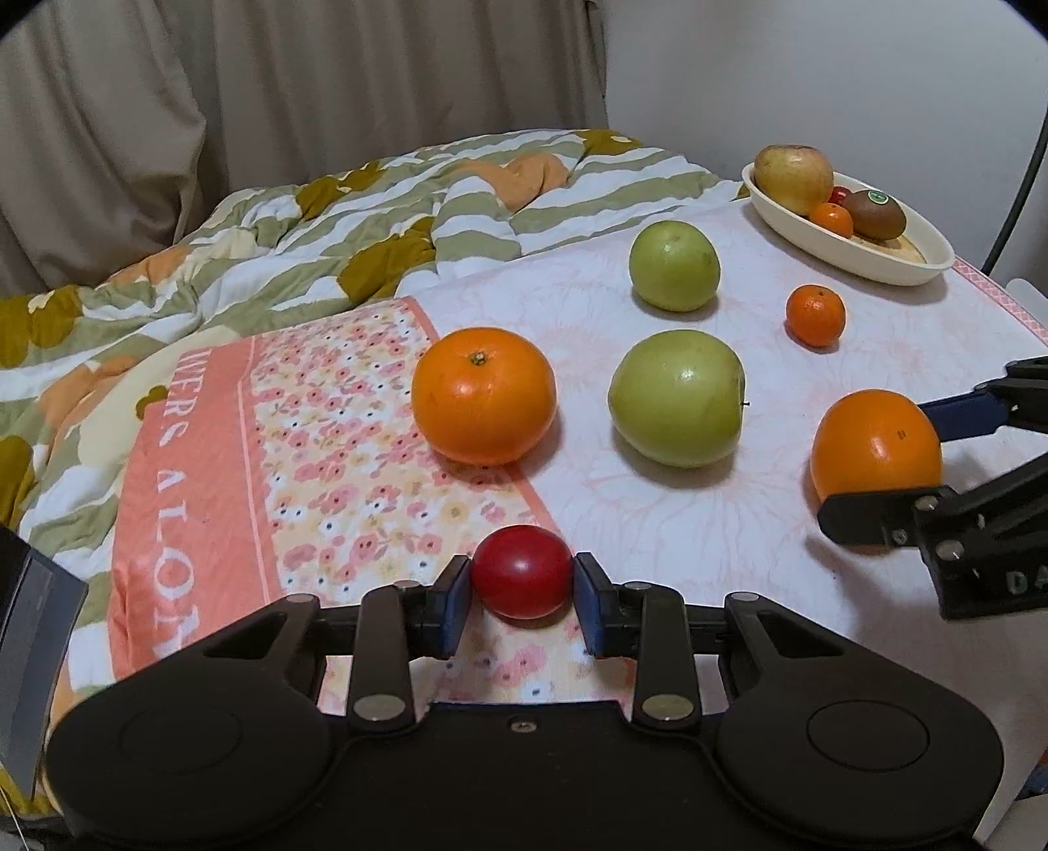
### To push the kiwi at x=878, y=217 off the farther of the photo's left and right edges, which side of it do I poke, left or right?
right

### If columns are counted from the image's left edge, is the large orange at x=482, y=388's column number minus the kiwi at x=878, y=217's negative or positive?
negative

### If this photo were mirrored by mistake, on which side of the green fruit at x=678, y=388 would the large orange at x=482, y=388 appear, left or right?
right

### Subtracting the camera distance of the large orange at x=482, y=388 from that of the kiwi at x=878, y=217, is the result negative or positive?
positive

